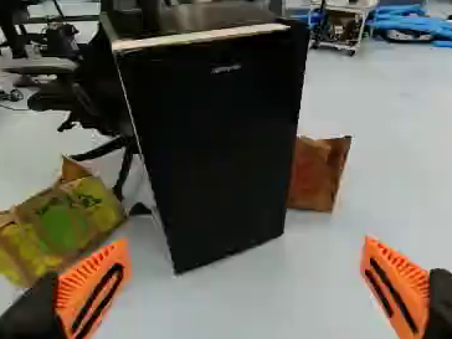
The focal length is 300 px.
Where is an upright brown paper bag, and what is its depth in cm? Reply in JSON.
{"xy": [317, 174], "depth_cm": 126.7}
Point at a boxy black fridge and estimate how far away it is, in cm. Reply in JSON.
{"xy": [211, 138], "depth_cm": 78.6}
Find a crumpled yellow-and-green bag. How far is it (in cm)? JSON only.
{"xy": [58, 224], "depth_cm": 108.7}
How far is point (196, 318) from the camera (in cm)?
98.4
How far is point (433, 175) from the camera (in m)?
1.527
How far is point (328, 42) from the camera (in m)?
2.928
